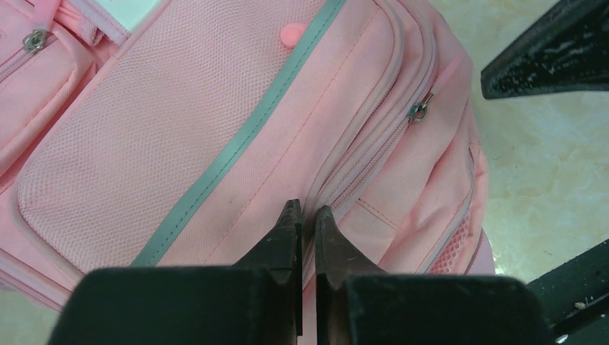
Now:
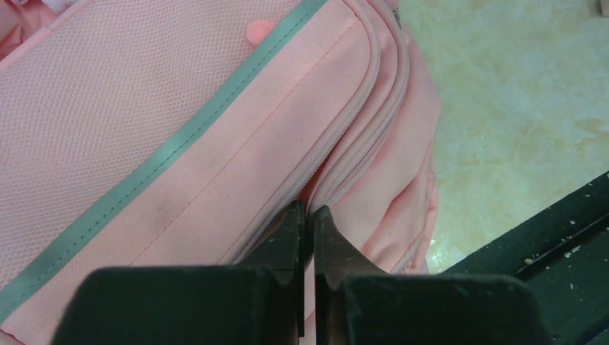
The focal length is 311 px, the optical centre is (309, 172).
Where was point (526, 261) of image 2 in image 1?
[577, 305]
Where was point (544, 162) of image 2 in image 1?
[591, 192]
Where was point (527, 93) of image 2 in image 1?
[566, 114]
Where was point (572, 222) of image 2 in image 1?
out of view
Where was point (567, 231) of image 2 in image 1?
out of view
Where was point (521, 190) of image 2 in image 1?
[564, 224]
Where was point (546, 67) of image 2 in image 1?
hidden
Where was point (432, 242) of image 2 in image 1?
hidden
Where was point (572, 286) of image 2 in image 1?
out of view
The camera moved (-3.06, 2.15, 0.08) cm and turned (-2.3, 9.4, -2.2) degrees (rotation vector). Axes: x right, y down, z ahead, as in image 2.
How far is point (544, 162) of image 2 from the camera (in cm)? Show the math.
Same point in image 1: (591, 192)
Lens distortion: small
With the camera's turn undone = (591, 192) rotated by (2.3, -9.4, 2.2) degrees = (508, 186)
Parallax in x = 508 − 544 = -36 px
Pixels from centre = 508 − 309 = 199 px
Depth = (focal length × move right − pixels from centre × move ahead) / parallax = (311 × (-3.06) − 199 × 0.08) / (-36) = (-951.66 − 15.92) / (-36) = -967.58 / (-36) = 26.9 cm
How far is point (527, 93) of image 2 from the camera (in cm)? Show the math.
Same point in image 1: (566, 114)
Lens distortion: small
With the camera's turn undone = (566, 114) rotated by (2.3, -9.4, 2.2) degrees = (493, 116)
Parallax in x = 493 − 527 = -34 px
Pixels from centre = 493 − 309 = 184 px
Depth = (focal length × move right − pixels from centre × move ahead) / parallax = (311 × (-3.06) − 184 × 0.08) / (-34) = (-951.66 − 14.72) / (-34) = -966.38 / (-34) = 28.4 cm
